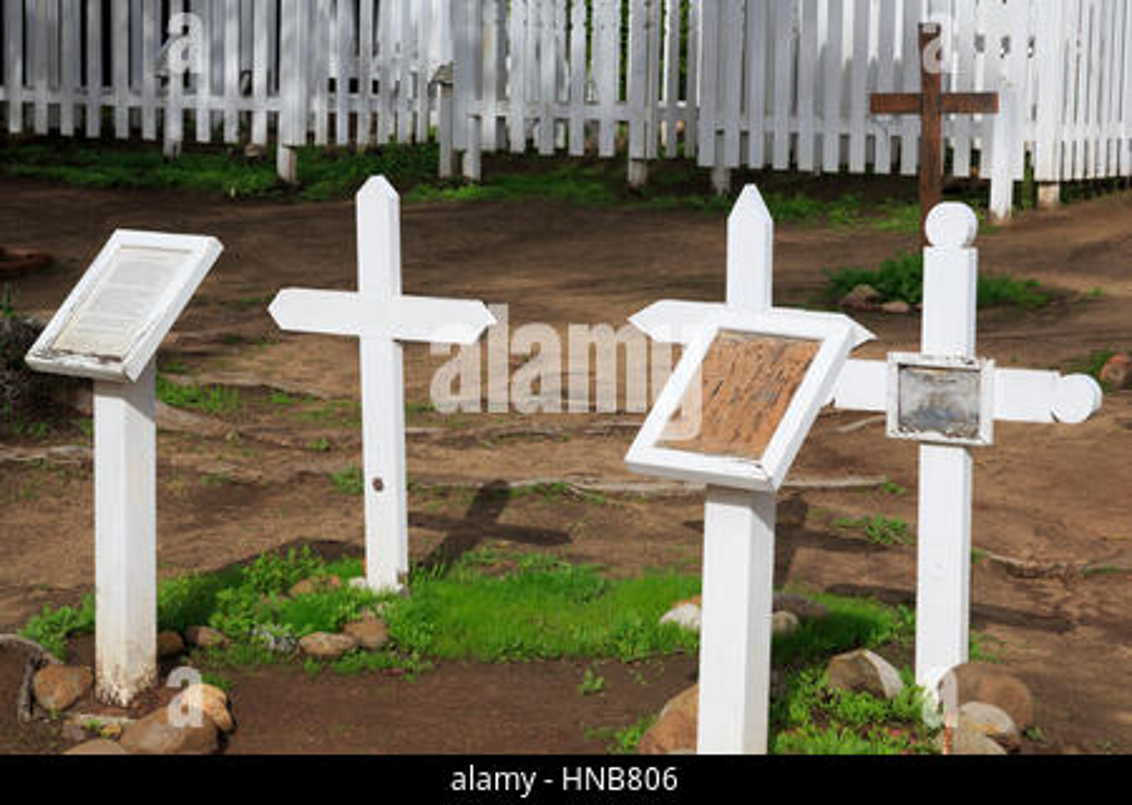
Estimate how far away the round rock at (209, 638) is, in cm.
547.7
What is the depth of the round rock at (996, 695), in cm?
470.3
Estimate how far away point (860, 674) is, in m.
4.855
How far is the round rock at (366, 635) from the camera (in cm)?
544.5
